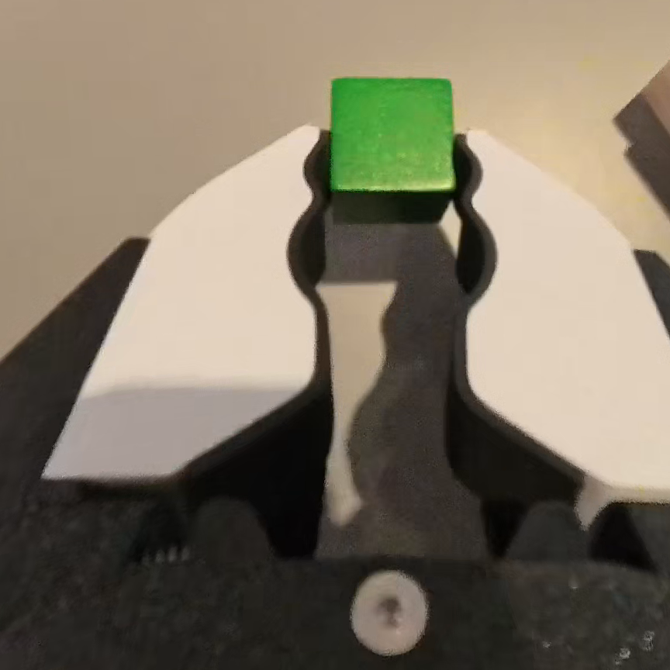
Of the spot at pixel (635, 536) and the spot at pixel (288, 101), which lies nearer to the camera? spot at pixel (635, 536)
Any idea how far the spot at pixel (423, 275) is from the spot at pixel (635, 536)? [millimeters] Number only. 121
How far away from the viewer does the spot at pixel (423, 275) sit? [millimeters] Number only. 178
How far back from the lens is the spot at pixel (458, 15)? [millimeters] Number only. 176
